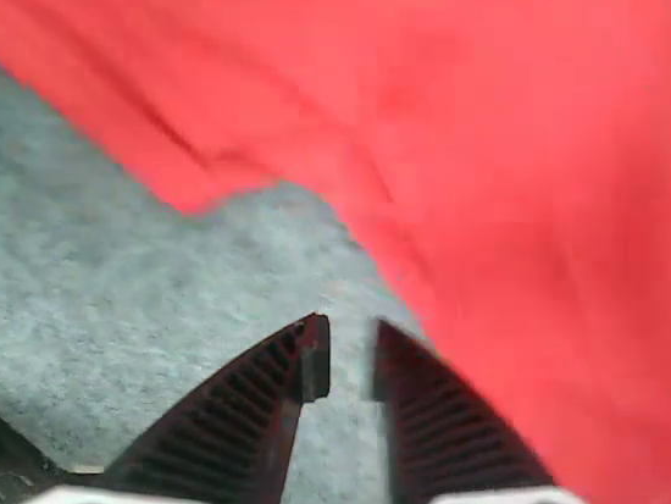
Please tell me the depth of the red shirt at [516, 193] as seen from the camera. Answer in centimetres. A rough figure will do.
About 18 cm

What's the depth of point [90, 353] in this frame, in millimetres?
About 210 mm

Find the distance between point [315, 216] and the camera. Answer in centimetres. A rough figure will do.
About 18 cm

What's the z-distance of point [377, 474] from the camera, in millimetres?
About 234 mm

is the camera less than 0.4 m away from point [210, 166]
Yes

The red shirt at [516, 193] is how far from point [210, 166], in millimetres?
About 98 mm

